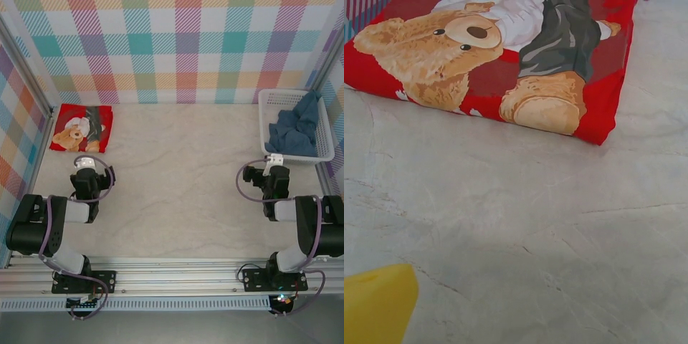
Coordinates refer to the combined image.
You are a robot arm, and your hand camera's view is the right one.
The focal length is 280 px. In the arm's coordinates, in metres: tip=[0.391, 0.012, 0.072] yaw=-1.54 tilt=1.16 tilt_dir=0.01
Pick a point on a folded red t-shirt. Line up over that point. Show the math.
Folded red t-shirt: pixel (609, 93)
Where the gripper would land: (550, 319)
Offset right in the image ≈ 0.042 m
Offset up in the image ≈ 0.146 m
Image right, in the arm's axes = (cos(yaw), sin(yaw)) = (cos(-1.54), sin(-1.54)) = (0.031, -1.000)
Image up, in the arm's axes = (-sin(yaw), cos(yaw)) = (1.000, 0.031)
Move = offset right × image right + offset up × image up = 0.042 × (0.031, -1.000) + 0.146 × (1.000, 0.031) = (0.147, -0.037) m
Target = tip + move = (0.391, 0.012) + (0.147, -0.037) = (0.538, -0.025) m
Distance to move = √(0.147² + (-0.037)²) = 0.152 m
Lined up to begin with (within 0.02 m)? 0.152 ≥ 0.02, so no
